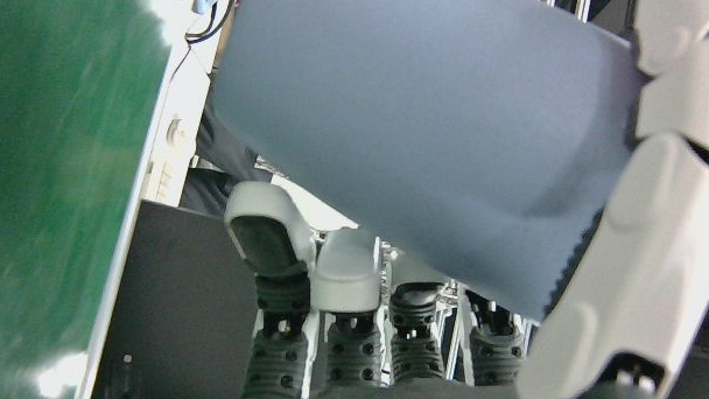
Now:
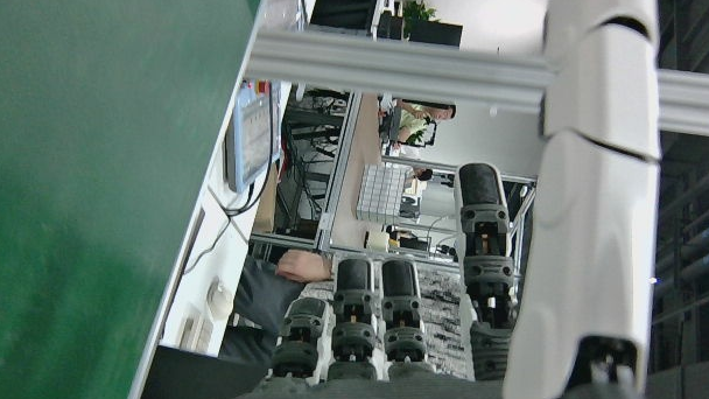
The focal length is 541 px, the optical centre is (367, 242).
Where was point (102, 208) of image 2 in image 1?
[54, 14]
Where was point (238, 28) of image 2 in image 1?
out of view
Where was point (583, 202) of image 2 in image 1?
moved
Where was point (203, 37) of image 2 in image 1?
out of view
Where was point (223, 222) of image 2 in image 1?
[183, 49]
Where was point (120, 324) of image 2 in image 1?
[92, 192]
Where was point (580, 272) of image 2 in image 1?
moved
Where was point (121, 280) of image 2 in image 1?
[90, 130]
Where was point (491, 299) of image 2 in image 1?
moved
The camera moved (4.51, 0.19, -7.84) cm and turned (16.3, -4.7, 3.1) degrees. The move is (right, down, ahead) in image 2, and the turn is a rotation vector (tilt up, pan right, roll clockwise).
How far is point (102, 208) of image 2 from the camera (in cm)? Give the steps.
Same point in image 1: (54, 14)
Lens distortion: small
Corrected for the turn = (54, 14) rotated by (-16.3, 4.7, -3.1) degrees = (123, 199)
Parallax in x = 123 - 102 = 21 px
Pixels from centre = 123 - 367 = -244 px
Depth = (focal length * move right - pixels from centre * move ahead) / parallax = (541 * 4.51 - (-244) * (-7.84)) / 21 = (2439.91 - 1912.96) / 21 = 526.95 / 21 = 25.1 cm
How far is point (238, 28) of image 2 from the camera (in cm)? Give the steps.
Same point in image 1: out of view, so can't triangulate
Estimated depth ~ 38.9 cm
